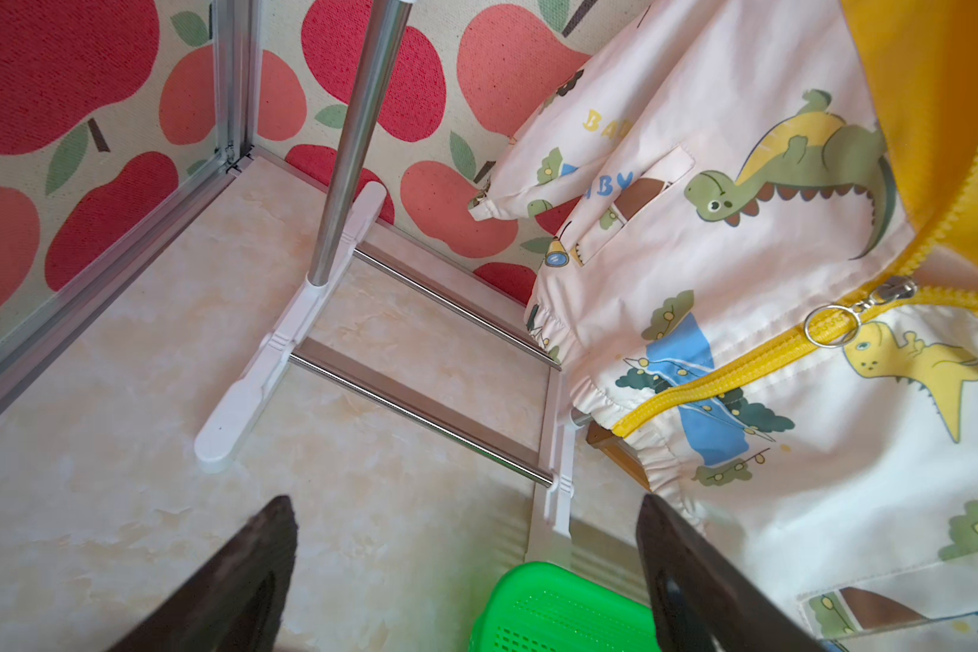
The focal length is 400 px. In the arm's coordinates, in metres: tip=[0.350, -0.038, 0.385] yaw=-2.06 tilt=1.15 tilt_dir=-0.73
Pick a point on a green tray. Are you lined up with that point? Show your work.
Green tray: at (549, 611)
Where the gripper would land, going straight down: (284, 572)
Gap right in the image ~ 0.240 m
Gap up in the image ~ -0.030 m
Image right, in the arm's axes = (cos(yaw), sin(yaw)) = (cos(-2.06), sin(-2.06)) = (-0.470, -0.883)
Image up, in the arm's axes = (-sin(yaw), cos(yaw)) = (0.883, -0.470)
Move = gap right * image right + gap up * image up = 0.240 * (-0.470, -0.883) + (-0.030) * (0.883, -0.470) = (-0.139, -0.198) m
New position = tip + move = (0.350, -0.038) + (-0.139, -0.198) = (0.211, -0.236) m
Distance to move = sqrt((-0.139)**2 + (-0.198)**2) = 0.242 m
Lined up (within 0.02 m)? 0.242 >= 0.02, so no
